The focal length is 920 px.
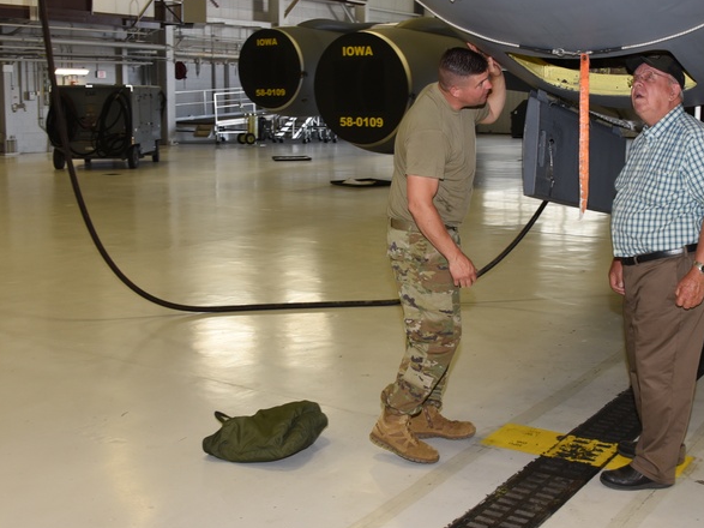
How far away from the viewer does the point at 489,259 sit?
779 centimetres

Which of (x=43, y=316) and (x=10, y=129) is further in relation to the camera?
(x=10, y=129)

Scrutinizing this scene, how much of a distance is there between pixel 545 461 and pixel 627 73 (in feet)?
5.15

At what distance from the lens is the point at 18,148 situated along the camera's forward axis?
65.9 ft

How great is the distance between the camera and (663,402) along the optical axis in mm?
3136

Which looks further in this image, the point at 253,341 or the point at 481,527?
the point at 253,341

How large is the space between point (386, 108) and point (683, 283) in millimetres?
7102

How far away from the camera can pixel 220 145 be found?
74.4ft

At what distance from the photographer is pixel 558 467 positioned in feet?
11.3

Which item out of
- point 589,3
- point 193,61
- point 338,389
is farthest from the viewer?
point 193,61

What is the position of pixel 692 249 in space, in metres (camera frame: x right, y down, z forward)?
(1.19, -0.05, 3.14)

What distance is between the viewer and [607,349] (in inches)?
200

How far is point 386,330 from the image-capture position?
544 cm

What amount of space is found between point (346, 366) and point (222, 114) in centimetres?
2201

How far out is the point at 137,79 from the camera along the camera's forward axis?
22815 mm

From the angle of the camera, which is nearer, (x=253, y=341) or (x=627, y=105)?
(x=627, y=105)

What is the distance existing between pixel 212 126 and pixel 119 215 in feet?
45.6

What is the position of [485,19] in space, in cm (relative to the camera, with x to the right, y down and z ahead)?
(44, -80, 299)

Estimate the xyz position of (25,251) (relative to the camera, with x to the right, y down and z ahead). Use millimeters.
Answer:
(-2768, -112, 8096)

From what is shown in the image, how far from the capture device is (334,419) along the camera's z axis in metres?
4.01

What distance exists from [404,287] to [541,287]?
339 centimetres

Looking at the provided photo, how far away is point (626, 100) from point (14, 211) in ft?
27.7

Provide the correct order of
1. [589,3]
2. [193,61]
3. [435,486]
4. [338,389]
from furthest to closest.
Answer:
[193,61] → [338,389] → [435,486] → [589,3]
